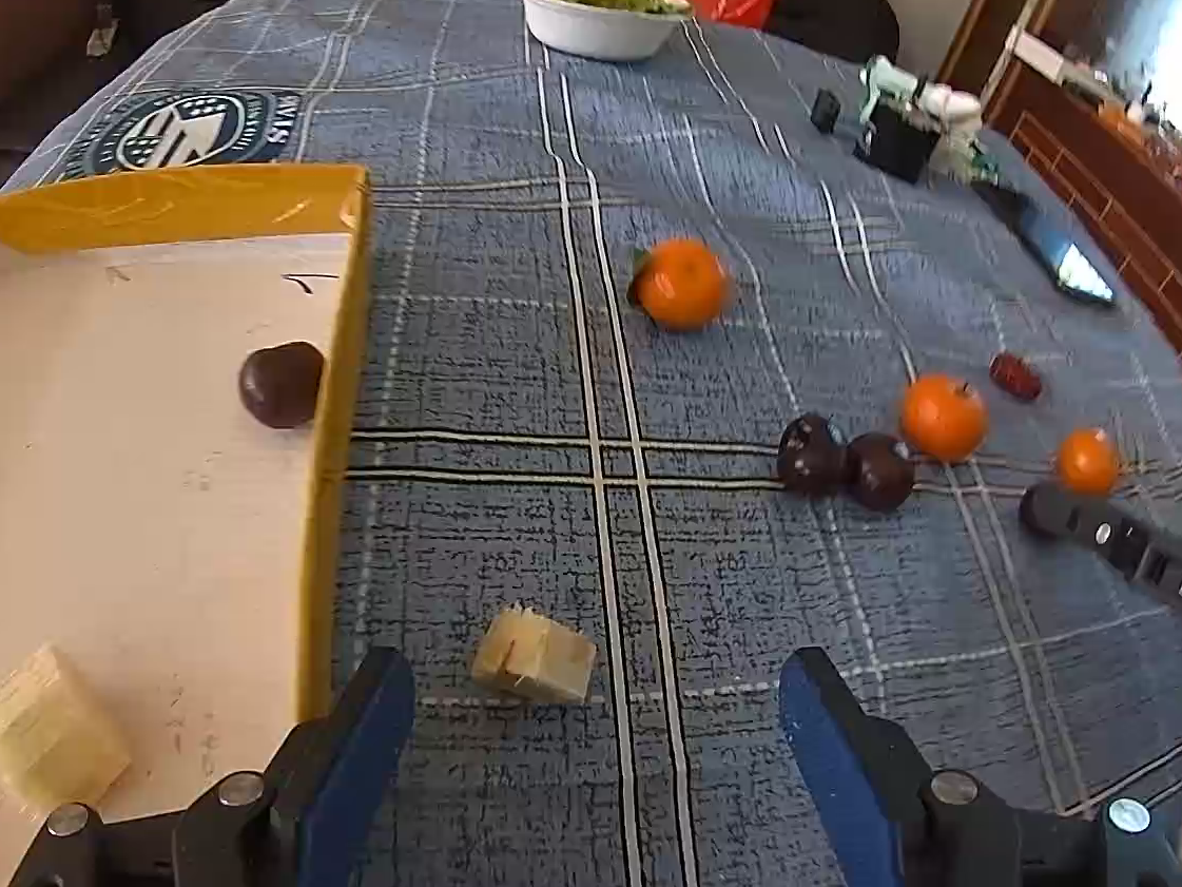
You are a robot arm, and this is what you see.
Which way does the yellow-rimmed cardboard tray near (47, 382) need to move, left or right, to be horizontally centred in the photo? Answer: right
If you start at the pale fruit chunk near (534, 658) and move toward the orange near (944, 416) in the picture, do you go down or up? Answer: up
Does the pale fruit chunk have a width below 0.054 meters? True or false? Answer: true
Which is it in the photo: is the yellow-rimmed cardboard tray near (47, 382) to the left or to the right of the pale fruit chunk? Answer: left
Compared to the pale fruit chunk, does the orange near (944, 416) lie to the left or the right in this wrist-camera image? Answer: right
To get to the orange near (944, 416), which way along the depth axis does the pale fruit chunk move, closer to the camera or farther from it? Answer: farther
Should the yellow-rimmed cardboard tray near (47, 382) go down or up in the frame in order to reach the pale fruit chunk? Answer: down
